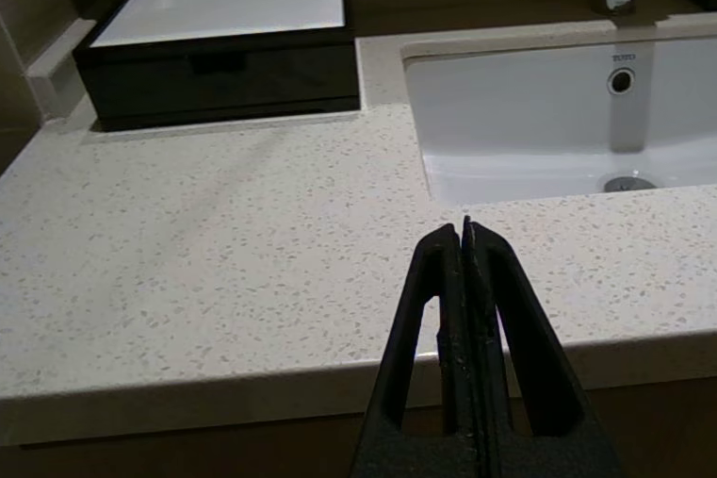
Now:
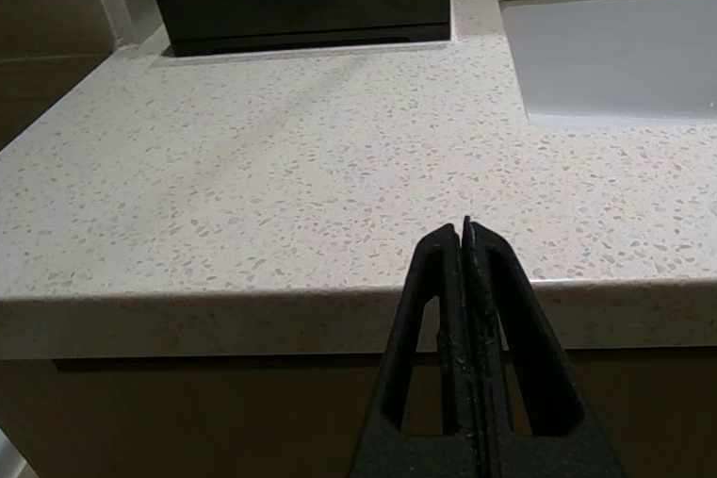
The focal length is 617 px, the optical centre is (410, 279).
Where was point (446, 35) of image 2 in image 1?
[356, 105]
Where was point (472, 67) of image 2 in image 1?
[381, 140]
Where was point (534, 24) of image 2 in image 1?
[437, 84]
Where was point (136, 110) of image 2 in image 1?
[73, 195]
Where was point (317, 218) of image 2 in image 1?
[253, 304]
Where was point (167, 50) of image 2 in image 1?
[94, 124]
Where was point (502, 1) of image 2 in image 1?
[406, 60]
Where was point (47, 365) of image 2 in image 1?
[13, 447]
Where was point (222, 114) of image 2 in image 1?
[157, 197]
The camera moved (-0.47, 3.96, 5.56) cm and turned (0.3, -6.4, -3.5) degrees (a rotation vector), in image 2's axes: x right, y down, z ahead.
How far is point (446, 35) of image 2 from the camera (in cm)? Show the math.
Same point in image 1: (356, 105)
Lens distortion: small
Without the rotation = (356, 105) rotated by (-0.3, 6.4, 3.5) degrees = (436, 108)
Shift in y = 108 - 35 = 73 px
Pixels from centre = 108 - 279 = -171 px
Depth = (focal length * move down - pixels from centre * move ahead) / shift = (617 * 3.96 - (-171) * 5.56) / 73 = (2443.32 - (-950.76)) / 73 = 3394.08 / 73 = 46.5 cm
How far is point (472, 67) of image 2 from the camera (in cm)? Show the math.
Same point in image 1: (381, 140)
Lens distortion: small
Without the rotation = (381, 140) rotated by (-0.3, 6.4, 3.5) degrees = (458, 144)
Shift in y = 144 - 67 = 77 px
Pixels from centre = 144 - 279 = -135 px
Depth = (focal length * move down - pixels from centre * move ahead) / shift = (617 * 3.96 - (-135) * 5.56) / 77 = (2443.32 - (-750.6)) / 77 = 3193.92 / 77 = 41.5 cm
